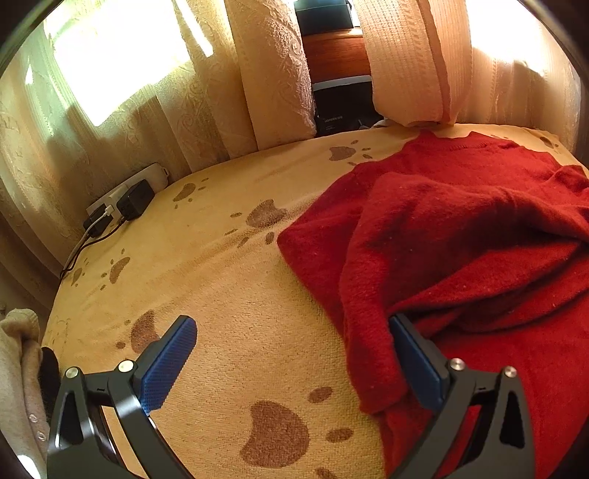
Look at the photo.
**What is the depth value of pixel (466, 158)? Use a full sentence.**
The range from the camera to pixel (466, 158) is 7.3in.

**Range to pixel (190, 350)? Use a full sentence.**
Pixel (190, 350) is at a depth of 3.9in.

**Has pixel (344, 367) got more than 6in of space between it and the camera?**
Nope.

